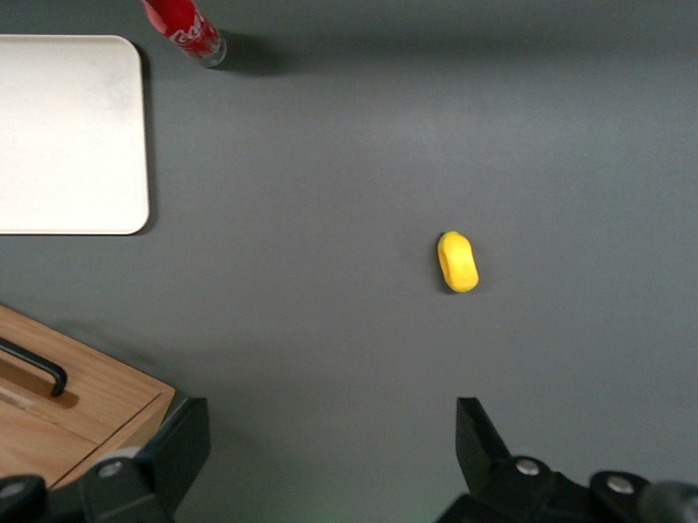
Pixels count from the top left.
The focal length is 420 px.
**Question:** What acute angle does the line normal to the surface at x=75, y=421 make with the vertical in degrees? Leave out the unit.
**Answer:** 79

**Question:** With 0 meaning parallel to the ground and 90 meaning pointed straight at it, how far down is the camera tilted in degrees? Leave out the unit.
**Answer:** 83

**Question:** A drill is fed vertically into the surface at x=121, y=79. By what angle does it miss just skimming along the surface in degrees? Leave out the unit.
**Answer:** 89

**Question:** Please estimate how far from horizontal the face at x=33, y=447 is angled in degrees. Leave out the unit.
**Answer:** 37

